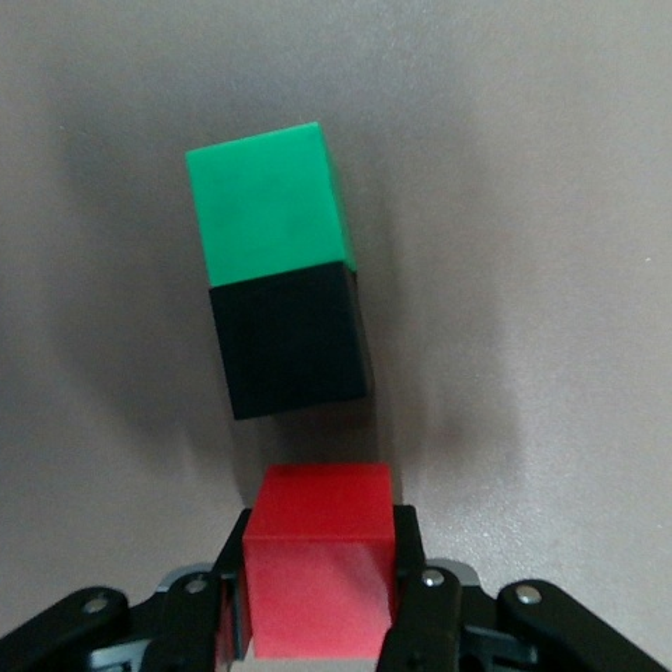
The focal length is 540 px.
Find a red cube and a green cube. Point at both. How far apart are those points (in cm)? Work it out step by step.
Red cube: at (318, 539), depth ≈ 12.5 cm
Green cube: at (268, 202), depth ≈ 13.4 cm
Gap across the image ≈ 8.1 cm
Depth gap = 13.4 − 12.5 = 0.9 cm
Distance = √(gap across the image² + depth gap²) = √(8.1² + 0.9²) = 8.1 cm
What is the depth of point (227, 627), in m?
0.113
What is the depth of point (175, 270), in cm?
17.1
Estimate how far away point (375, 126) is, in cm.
16.5
